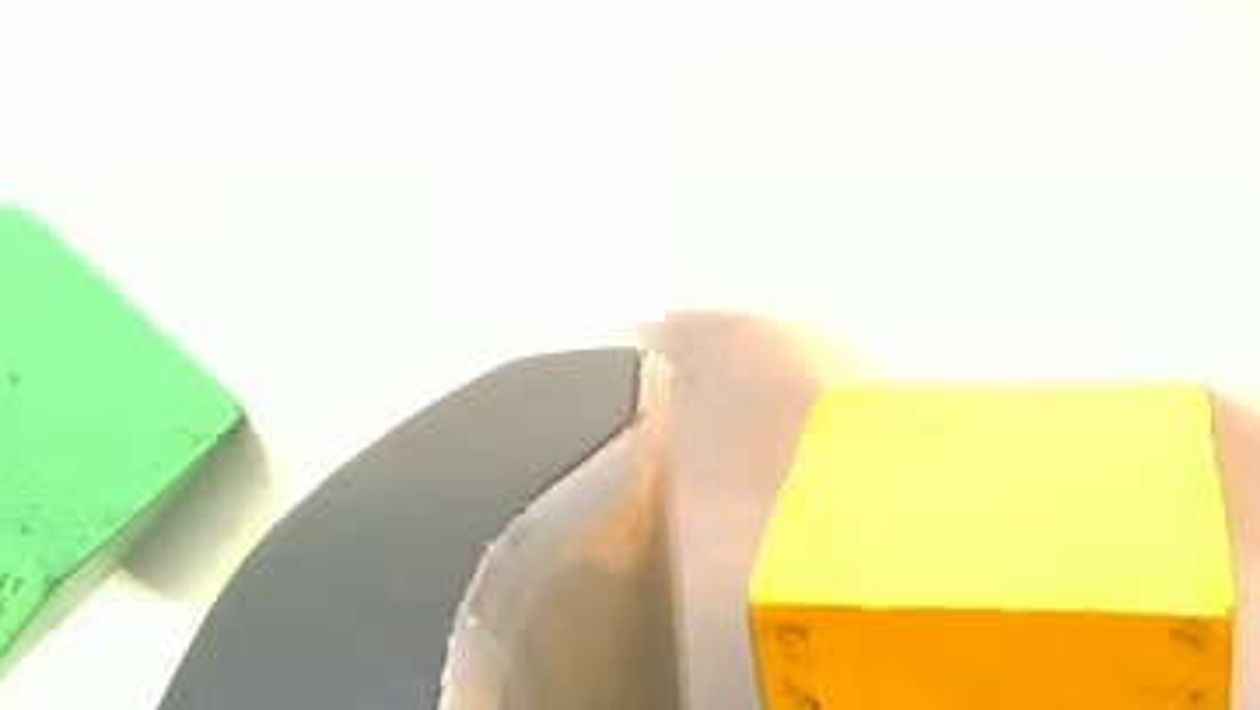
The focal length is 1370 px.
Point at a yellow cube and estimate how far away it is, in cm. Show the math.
Location: (988, 648)
Edge pixels: (754, 652), (1230, 652)
Size in the image = 1230 - 754 = 476 px
Actual size ≈ 3.9 cm
Depth = focal length * actual size / size in the image = 1370 * 3.9 / 476 = 11.2 cm
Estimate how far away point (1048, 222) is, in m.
0.136
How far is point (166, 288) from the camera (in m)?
0.171
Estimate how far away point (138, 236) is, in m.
0.168
